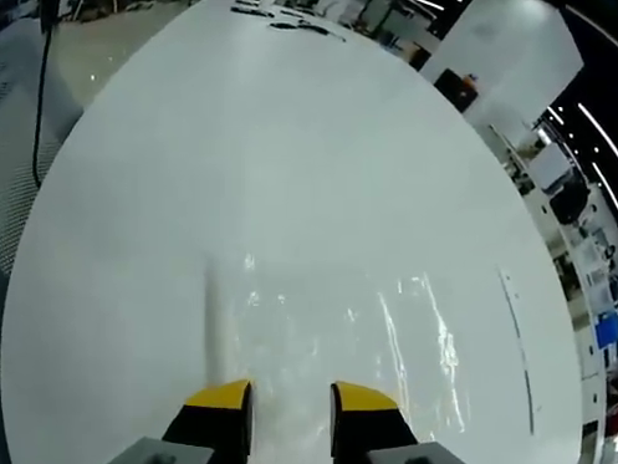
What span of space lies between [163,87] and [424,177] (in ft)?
1.282

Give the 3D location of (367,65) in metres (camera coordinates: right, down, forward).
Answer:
(0.195, -0.539, 0.711)

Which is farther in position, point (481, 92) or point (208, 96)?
point (481, 92)

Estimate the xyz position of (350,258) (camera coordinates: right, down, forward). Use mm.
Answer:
(35, 22, 222)

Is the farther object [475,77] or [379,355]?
[475,77]

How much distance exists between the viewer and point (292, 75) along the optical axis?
0.407 meters

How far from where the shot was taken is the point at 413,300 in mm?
227

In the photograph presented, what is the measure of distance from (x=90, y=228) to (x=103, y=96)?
7.97 inches

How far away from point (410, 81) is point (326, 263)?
100.6cm

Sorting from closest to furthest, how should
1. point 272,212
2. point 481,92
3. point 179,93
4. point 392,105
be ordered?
point 272,212
point 179,93
point 392,105
point 481,92

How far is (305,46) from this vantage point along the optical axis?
1.887 feet

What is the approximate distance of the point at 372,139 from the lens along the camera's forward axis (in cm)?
36.9

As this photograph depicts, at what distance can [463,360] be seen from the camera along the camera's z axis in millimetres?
215

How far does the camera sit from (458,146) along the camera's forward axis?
607 millimetres

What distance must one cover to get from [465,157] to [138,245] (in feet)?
2.326

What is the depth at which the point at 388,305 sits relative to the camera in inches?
8.35

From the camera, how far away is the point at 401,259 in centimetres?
25.0

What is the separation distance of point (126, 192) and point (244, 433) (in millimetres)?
188

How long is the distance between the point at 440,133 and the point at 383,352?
0.599m

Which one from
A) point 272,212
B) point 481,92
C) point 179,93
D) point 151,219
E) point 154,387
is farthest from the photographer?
point 481,92

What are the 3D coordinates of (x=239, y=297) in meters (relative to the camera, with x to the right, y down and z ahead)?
(-0.045, 0.043, 0.164)

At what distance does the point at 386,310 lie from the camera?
208mm
